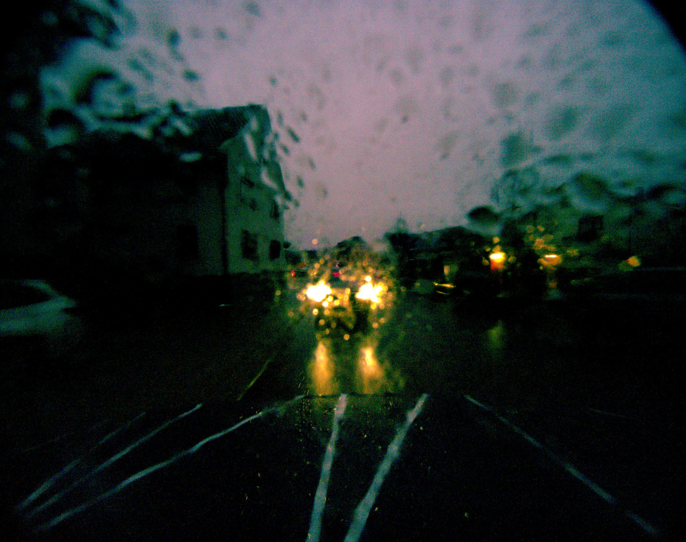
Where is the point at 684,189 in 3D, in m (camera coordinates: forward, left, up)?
(7.26, -10.23, 2.54)

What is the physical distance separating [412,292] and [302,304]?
8.42 metres

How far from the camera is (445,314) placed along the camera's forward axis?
8769 mm

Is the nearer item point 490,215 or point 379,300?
point 490,215

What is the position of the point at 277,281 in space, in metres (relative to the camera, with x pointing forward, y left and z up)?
(16.83, 4.66, -0.57)

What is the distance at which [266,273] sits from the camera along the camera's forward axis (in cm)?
1501

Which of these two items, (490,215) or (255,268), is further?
(255,268)

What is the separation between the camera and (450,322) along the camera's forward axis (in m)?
7.47

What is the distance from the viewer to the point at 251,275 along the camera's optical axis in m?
12.9

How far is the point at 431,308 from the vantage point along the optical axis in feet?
33.7

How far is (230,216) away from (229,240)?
1.09 metres

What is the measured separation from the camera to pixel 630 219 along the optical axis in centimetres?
2018

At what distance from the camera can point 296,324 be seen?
24.6ft

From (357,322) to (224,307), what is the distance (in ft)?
20.5

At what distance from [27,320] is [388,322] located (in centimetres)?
711

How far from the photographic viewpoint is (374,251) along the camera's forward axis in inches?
3093

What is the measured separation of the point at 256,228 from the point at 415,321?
1029 centimetres

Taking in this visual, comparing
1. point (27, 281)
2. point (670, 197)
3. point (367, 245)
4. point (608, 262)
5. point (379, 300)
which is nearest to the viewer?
point (27, 281)

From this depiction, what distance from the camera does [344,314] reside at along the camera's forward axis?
711 cm

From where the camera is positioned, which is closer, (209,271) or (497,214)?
(497,214)

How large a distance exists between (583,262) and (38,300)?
33.5m

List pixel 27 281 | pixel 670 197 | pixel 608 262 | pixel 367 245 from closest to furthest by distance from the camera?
1. pixel 27 281
2. pixel 670 197
3. pixel 608 262
4. pixel 367 245

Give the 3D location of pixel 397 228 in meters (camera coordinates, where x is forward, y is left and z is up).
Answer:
(22.93, -5.06, 4.26)
